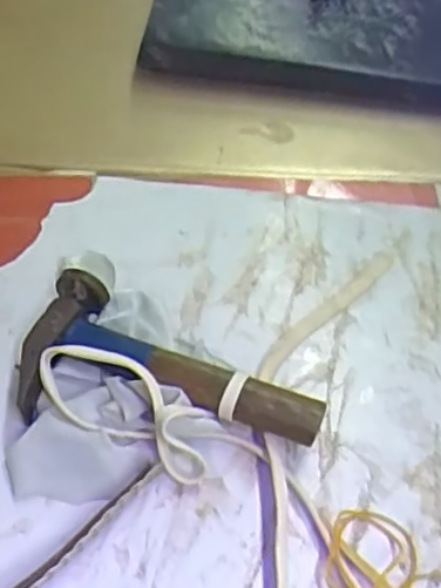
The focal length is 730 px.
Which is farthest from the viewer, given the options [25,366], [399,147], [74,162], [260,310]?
[399,147]

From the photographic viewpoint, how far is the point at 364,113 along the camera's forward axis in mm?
561

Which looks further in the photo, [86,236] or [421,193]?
[421,193]

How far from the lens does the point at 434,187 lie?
51.7 cm

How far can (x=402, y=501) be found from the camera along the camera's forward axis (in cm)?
36.7

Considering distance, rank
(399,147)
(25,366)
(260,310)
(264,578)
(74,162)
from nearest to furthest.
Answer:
(264,578)
(25,366)
(260,310)
(74,162)
(399,147)

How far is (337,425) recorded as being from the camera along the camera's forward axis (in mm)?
391

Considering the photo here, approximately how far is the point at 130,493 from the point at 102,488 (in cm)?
2.0

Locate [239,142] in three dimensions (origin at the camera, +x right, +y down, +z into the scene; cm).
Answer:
(1.3, -10.5, 54.3)

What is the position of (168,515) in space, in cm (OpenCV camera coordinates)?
(-2.5, 10.8, 34.8)

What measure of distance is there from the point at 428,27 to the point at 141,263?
0.32 meters

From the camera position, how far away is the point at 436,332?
1.443ft

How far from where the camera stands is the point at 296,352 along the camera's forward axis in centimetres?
41.9

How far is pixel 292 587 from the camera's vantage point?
0.33 metres

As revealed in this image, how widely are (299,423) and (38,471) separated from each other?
0.13 m

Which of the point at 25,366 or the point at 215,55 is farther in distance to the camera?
the point at 215,55

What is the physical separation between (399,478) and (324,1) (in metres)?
0.40

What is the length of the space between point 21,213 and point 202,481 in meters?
0.21

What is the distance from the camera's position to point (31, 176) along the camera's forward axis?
0.49 m

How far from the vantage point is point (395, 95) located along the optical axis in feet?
1.85

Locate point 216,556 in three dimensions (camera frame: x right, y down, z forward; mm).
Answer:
(-1, 125, 336)

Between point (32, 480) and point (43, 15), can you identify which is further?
point (43, 15)

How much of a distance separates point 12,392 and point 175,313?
4.09 inches
